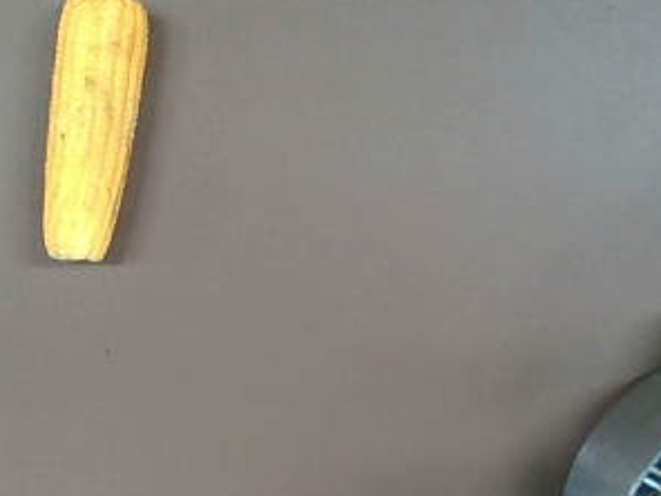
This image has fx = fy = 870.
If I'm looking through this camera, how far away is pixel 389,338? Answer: 57.0 cm
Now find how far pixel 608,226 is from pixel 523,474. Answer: 17.3 cm
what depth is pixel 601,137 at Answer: 58.0 cm
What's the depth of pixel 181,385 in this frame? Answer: 55.2 cm
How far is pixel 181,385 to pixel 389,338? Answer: 13.9 cm
